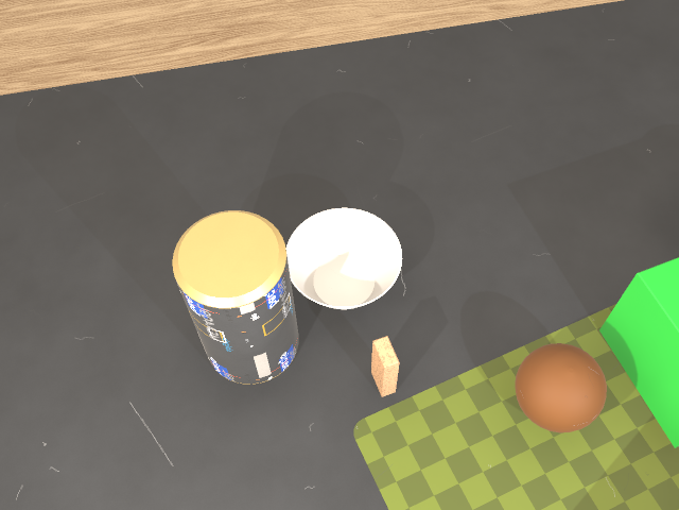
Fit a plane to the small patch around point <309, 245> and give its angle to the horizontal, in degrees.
~64°
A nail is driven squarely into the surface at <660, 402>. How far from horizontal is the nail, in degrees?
~0°
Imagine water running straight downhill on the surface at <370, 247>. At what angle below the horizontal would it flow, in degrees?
~63°
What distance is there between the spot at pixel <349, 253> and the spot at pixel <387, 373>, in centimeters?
~12.0 cm
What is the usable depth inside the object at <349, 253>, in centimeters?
~3.5 cm
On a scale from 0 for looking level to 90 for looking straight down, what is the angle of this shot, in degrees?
~58°
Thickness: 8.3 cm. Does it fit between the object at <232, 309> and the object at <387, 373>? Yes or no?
no
